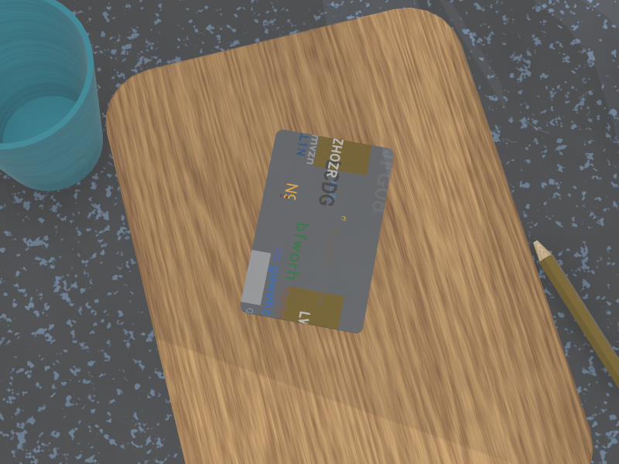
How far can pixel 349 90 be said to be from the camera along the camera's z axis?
1.734 feet

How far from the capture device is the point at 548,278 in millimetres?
649

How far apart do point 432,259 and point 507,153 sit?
0.619ft

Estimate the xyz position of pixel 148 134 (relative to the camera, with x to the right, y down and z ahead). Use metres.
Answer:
(-0.073, -0.044, 0.522)

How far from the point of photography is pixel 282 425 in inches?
19.14

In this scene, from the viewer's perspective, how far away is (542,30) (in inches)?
27.44

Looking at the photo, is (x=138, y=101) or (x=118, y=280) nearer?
(x=138, y=101)

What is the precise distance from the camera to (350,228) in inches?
20.05

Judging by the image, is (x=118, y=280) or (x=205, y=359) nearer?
(x=205, y=359)

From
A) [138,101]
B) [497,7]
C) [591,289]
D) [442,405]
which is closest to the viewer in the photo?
[442,405]

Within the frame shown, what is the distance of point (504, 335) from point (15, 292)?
11.55 inches

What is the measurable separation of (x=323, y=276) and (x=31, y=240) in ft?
0.75

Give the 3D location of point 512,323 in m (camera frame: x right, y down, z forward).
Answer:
(0.088, 0.040, 0.499)

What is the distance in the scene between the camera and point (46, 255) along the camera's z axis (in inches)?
25.86

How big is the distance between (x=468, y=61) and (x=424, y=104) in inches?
6.91

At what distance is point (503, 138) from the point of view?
67.8cm

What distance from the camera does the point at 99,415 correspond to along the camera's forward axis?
63.2cm
